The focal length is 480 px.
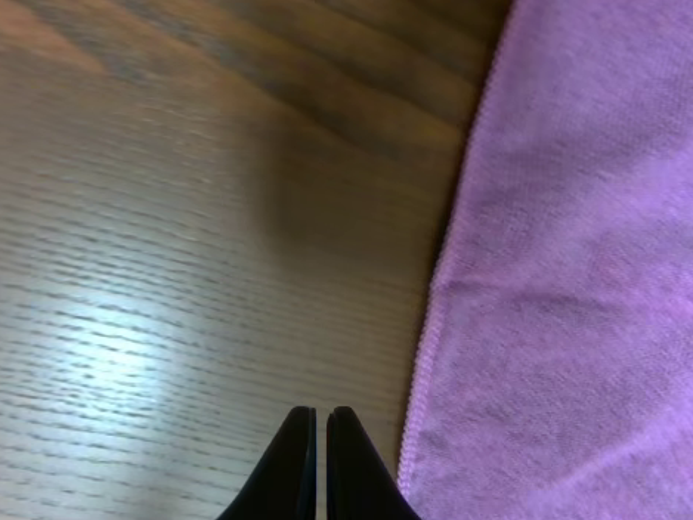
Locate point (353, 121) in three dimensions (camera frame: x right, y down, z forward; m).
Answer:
(0.002, -0.046, 0.160)

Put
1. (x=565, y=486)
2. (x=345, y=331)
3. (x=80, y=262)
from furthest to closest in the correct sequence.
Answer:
(x=565, y=486), (x=345, y=331), (x=80, y=262)

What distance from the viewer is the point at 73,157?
0.475 feet

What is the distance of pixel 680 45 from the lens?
0.18m

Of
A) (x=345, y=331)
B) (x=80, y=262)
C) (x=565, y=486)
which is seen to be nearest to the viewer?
(x=80, y=262)

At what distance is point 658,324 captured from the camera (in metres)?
0.20

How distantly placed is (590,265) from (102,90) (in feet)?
0.60

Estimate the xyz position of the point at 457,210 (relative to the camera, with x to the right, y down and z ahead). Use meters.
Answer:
(0.039, -0.018, 0.174)

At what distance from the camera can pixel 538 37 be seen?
0.543 feet

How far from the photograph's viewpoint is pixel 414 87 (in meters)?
0.16

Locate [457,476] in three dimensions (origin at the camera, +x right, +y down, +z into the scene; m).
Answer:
(0.046, 0.089, 0.200)

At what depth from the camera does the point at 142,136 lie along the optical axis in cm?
14.8

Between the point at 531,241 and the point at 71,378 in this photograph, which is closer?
the point at 71,378

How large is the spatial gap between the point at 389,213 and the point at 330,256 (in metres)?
0.03

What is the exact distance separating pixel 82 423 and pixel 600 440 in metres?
0.21

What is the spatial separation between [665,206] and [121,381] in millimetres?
213

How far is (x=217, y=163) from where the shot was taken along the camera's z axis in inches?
6.06

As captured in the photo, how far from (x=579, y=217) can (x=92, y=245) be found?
17.4 centimetres

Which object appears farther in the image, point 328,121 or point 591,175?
point 591,175

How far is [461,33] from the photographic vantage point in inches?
6.31

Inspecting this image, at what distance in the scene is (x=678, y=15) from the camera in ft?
0.57

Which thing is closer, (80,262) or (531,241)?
(80,262)

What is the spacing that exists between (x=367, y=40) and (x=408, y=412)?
0.446 ft
